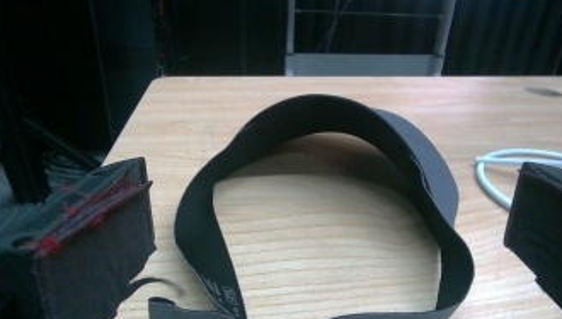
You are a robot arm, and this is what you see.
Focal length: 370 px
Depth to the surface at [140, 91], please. 1.435m.
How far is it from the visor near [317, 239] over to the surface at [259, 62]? 1.708m.
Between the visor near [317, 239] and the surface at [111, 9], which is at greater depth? The surface at [111, 9].
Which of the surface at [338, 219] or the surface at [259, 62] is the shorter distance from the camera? The surface at [338, 219].
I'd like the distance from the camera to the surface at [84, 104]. 1.322m.
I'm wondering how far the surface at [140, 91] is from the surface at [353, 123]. 1.352m.
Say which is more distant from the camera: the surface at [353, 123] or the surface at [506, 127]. The surface at [506, 127].
